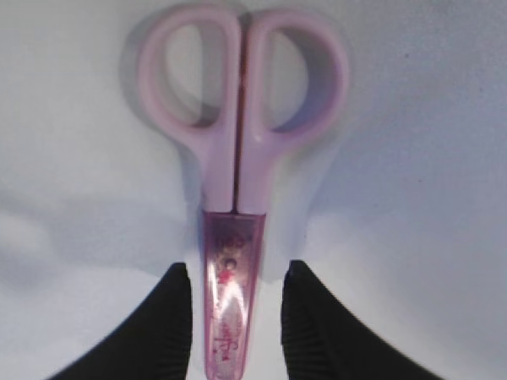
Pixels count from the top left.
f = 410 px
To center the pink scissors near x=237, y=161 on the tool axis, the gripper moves 0.1cm to the right and 3.2cm up.
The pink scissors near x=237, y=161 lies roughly 3.3cm from the fingertips.
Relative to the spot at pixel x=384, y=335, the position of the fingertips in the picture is higher.
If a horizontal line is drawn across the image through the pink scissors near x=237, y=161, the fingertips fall below it.
